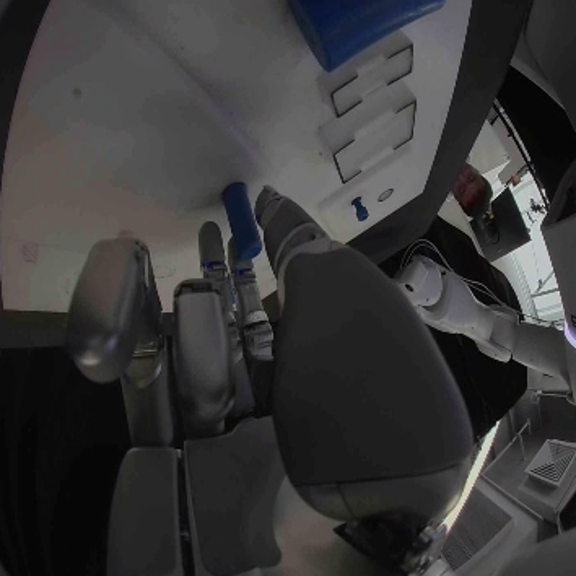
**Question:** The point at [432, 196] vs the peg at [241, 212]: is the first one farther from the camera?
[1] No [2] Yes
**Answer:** [2]

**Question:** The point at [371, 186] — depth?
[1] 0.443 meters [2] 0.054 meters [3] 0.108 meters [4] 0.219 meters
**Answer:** [4]

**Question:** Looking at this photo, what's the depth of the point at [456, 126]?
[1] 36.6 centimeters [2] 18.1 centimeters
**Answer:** [2]

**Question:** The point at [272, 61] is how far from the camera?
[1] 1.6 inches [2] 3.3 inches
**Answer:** [2]

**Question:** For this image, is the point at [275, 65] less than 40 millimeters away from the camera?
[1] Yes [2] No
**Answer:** [2]

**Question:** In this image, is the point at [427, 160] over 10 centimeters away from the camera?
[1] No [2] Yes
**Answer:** [2]

